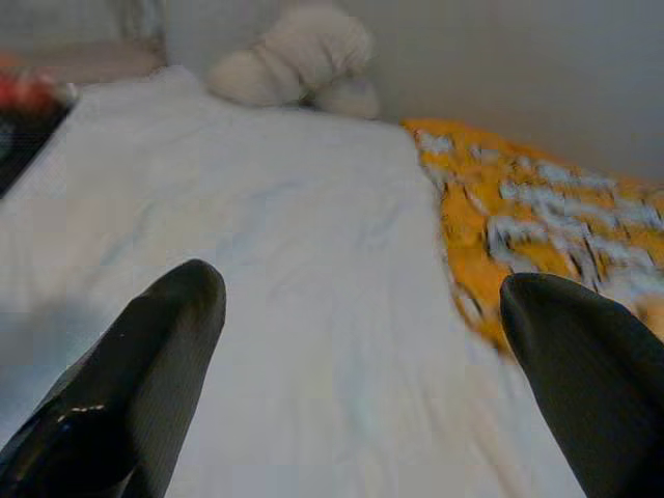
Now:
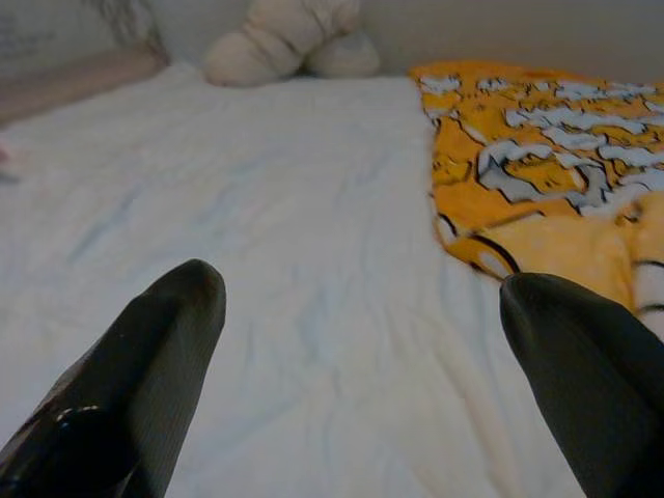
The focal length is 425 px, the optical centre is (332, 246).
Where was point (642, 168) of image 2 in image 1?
[622, 262]
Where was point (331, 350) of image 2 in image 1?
[377, 417]
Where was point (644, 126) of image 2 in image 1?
[616, 219]
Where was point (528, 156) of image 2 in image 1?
[527, 234]
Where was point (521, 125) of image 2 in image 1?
[514, 199]
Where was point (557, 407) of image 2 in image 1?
on the gripper
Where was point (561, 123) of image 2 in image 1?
[547, 205]
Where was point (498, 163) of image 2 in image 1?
[502, 237]
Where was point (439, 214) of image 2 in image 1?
[456, 282]
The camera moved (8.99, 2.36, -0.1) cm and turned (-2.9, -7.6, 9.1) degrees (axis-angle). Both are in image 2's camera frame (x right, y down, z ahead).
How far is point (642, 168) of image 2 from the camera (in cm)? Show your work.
In image 1: (622, 262)
Lens distortion: small
With the camera's turn undone = (622, 262) rotated by (2.9, 7.6, -9.1) degrees = (711, 185)
Parallax in x = 711 − 642 = 69 px
Pixels from centre = 711 − 332 = 379 px
Depth = (focal length × move right − pixels from centre × move ahead) ÷ parallax = (425 × 8.99 − 379 × (-0.1)) ÷ 69 = (3820.75 − (-37.9)) ÷ 69 = 3858.65 ÷ 69 = 55.9 cm
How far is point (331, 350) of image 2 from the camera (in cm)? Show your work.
In image 1: (377, 417)
Lens distortion: small
With the camera's turn undone = (377, 417) rotated by (2.9, 7.6, -9.1) degrees = (459, 383)
Parallax in x = 459 − 331 = 128 px
Pixels from centre = 459 − 332 = 127 px
Depth = (focal length × move right − pixels from centre × move ahead) ÷ parallax = (425 × 8.99 − 127 × (-0.1)) ÷ 128 = (3820.75 − (-12.7)) ÷ 128 = 3833.45 ÷ 128 = 29.9 cm
